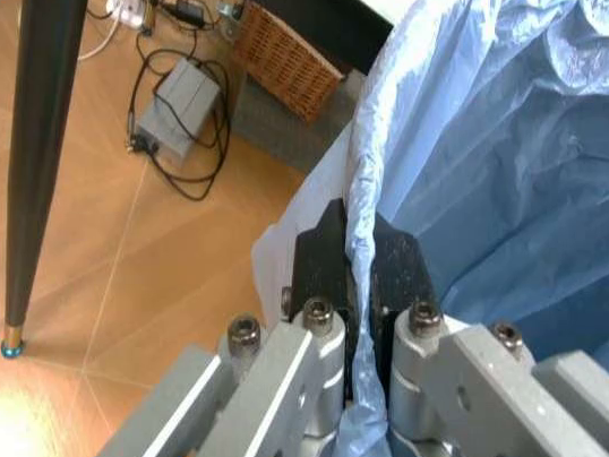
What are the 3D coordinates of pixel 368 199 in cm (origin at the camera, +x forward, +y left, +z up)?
(10.7, -1.9, 0.6)

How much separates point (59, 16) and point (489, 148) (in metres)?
0.361

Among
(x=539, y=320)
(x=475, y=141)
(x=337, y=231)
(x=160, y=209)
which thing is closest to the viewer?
(x=337, y=231)

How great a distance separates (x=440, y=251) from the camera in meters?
0.232

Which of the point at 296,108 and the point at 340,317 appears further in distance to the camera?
the point at 296,108

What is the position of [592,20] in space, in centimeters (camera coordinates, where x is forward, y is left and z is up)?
(14.1, -11.5, 6.2)

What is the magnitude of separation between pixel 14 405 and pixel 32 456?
0.253ft

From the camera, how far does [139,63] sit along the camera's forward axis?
1089 millimetres

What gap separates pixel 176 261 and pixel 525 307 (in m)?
0.825

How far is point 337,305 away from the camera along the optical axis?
94mm

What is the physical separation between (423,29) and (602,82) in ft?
0.316

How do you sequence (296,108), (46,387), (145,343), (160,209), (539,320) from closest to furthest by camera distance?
(539,320), (46,387), (145,343), (160,209), (296,108)

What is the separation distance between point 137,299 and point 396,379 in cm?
85.5

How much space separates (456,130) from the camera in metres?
0.183

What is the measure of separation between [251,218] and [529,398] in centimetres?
102.0

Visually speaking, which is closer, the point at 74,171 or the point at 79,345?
the point at 79,345

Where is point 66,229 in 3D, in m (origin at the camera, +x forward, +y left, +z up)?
(0.829, 0.525, -0.001)

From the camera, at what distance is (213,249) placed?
38.31 inches

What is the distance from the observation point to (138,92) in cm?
105.0

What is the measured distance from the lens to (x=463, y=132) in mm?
184

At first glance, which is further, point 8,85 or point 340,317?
point 8,85

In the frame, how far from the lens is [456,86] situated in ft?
0.500

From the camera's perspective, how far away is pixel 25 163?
1.381 ft
